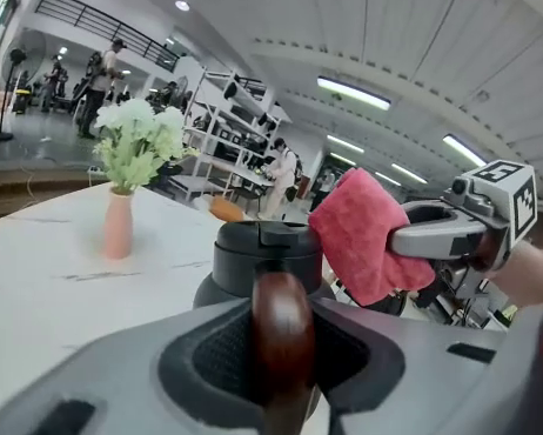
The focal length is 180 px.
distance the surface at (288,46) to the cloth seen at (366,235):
3.44 m
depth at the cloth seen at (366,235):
0.14 m
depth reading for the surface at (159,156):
0.27 m
